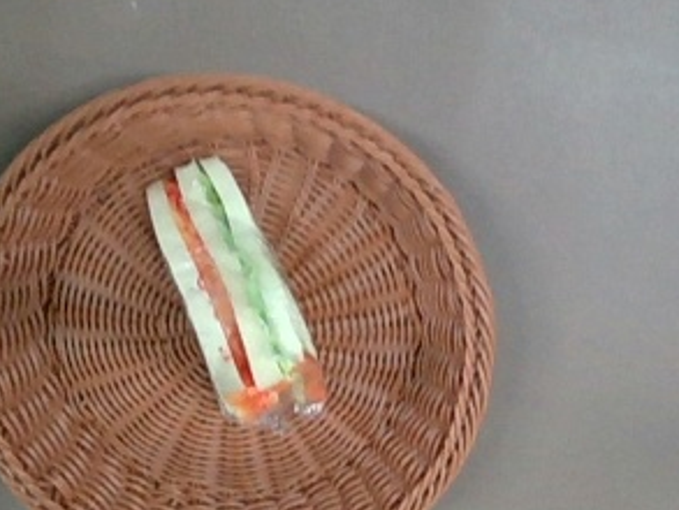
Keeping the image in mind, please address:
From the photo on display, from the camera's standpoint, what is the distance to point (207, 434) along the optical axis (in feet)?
1.772

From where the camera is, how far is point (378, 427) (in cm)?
54.3

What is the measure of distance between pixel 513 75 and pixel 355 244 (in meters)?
0.132

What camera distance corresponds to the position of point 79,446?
0.534 meters

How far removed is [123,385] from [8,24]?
217 millimetres

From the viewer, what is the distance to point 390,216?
509mm

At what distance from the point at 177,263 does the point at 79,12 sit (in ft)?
0.528

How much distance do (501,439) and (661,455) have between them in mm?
102

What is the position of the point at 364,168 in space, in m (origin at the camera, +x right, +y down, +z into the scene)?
(0.014, -0.047, 0.488)

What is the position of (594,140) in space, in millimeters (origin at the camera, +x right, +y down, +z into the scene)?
(148, -66, 520)

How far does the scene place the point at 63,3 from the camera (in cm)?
50.5

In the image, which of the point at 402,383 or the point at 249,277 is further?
the point at 402,383

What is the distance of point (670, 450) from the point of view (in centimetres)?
55.9

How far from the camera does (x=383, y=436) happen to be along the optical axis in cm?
54.2

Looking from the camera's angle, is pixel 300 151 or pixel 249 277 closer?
pixel 249 277

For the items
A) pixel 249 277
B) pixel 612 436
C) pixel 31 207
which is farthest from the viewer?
pixel 612 436

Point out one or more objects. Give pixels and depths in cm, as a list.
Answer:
- sandwich (230, 295): 43.9 cm

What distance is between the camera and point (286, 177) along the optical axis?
1.670 ft
